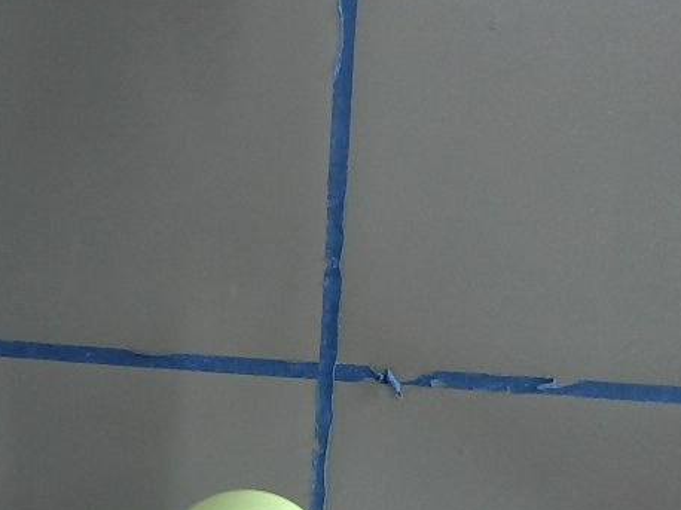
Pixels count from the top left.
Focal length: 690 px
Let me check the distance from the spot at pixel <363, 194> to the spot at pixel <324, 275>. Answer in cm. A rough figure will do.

~5 centimetres

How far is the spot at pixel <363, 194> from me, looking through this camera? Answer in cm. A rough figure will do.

~37 centimetres

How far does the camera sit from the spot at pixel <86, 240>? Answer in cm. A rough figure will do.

~37 centimetres

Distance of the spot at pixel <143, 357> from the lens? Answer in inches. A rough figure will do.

~15 inches

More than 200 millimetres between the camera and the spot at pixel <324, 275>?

yes

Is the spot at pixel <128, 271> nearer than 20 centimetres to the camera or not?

no

